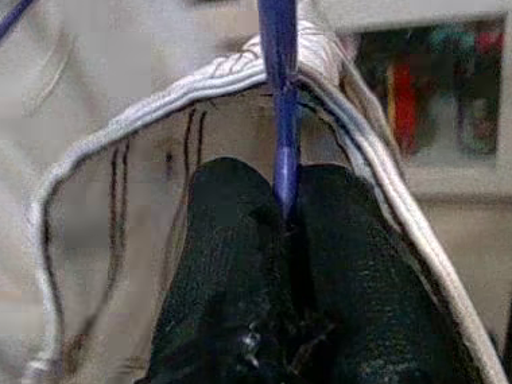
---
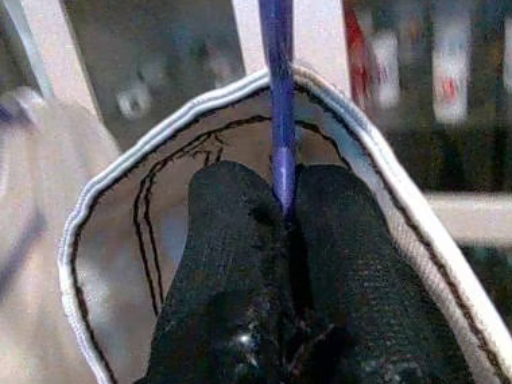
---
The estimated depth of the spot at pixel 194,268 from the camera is 0.069 metres.
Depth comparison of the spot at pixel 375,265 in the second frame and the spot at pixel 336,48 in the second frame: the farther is the spot at pixel 336,48 in the second frame.
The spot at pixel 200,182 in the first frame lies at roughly 0.086 metres from the camera.
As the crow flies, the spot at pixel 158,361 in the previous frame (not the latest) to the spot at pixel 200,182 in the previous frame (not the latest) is 0.030 metres.
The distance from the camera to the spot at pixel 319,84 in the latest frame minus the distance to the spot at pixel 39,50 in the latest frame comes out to -0.688 metres.
